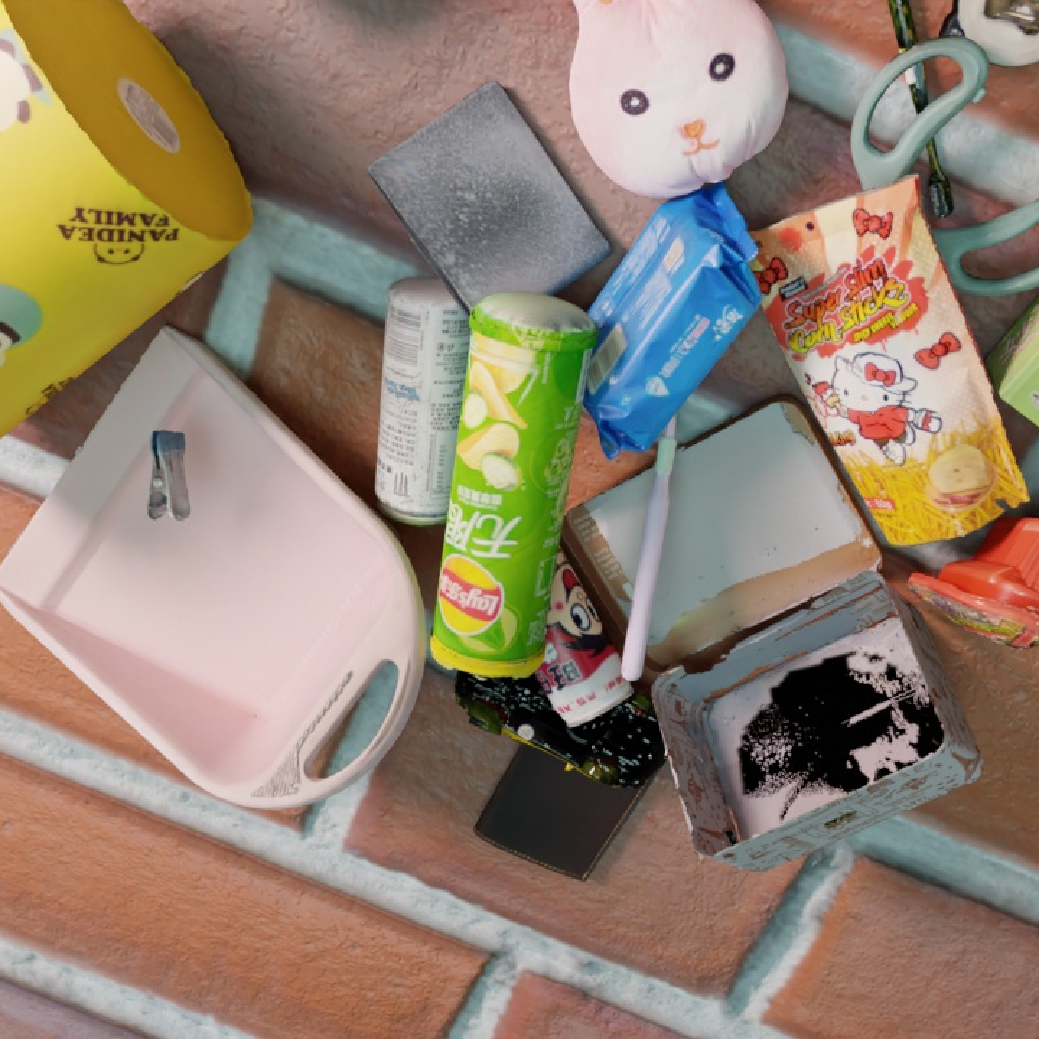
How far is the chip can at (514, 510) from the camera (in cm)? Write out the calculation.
Opposite edges: (536, 293), (472, 674)
Physical span across the view ≈ 22.3 cm
Span in the image = √((536 - 472)² + (674 - 293)²) = 386 px
Focal length ≈ 1320 px
Distance from the camera = focal length × physical span / span in the image = 1320 × 22.3 / 386 = 76.3 cm
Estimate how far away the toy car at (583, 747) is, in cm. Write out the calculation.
Opposite edges: (467, 716), (663, 743)
Physical span across the view ≈ 13.4 cm
Span in the image = √((663 - 467)² + (743 - 716)²) = 198 px
Distance from the camera = focal length × physical span / span in the image = 1320 × 13.4 / 198 = 89.3 cm
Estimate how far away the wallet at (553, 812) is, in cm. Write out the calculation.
Opposite edges: (501, 776), (620, 829)
Physical span across the view ≈ 9.4 cm
Span in the image = √((620 - 501)² + (829 - 776)²) = 130 px
Distance from the camera = focal length × physical span / span in the image = 1320 × 9.4 / 130 = 95.4 cm
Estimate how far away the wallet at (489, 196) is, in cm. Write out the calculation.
Opposite edges: (435, 119), (554, 293)
Physical span across the view ≈ 12.2 cm
Span in the image = √((554 - 435)² + (293 - 119)²) = 211 px
Distance from the camera = focal length × physical span / span in the image = 1320 × 12.2 / 211 = 76.3 cm
